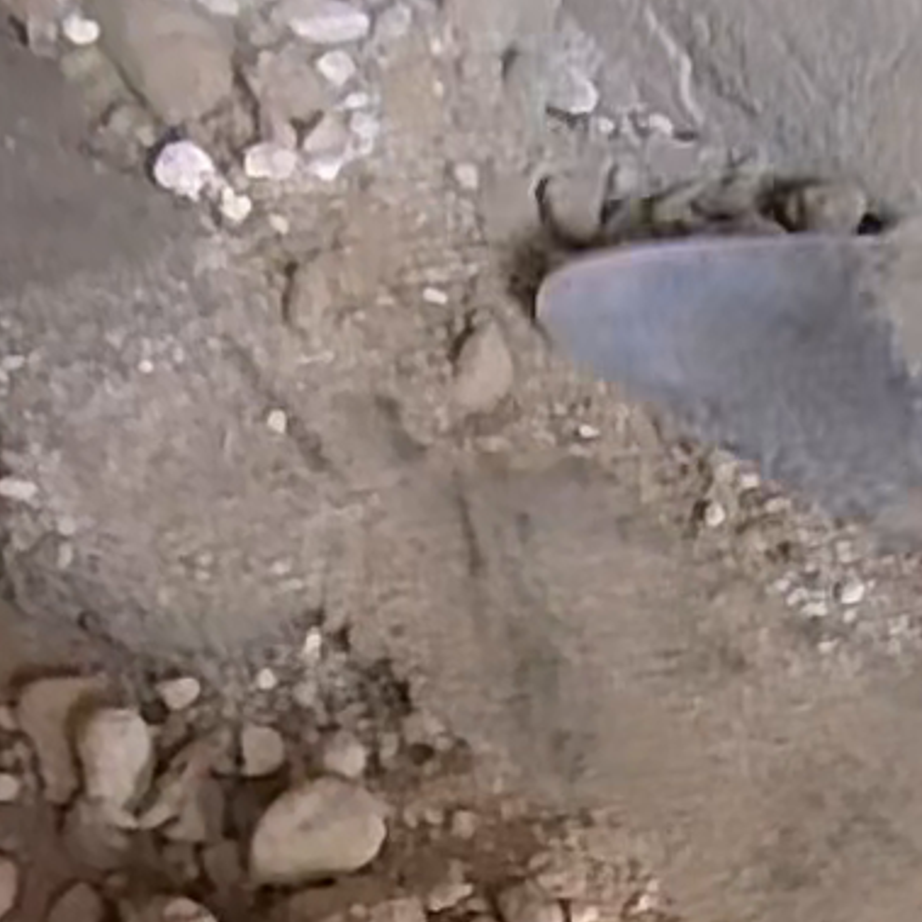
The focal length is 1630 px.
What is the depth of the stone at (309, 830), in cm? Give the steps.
Endpoints: (252, 831), (388, 831)
Physical size ≈ 3.8 cm
Size in pixels = 388 − 252 = 136 px
Depth = focal length × physical size / size in pixels = 1630 × 3.8 / 136 = 45.5 cm
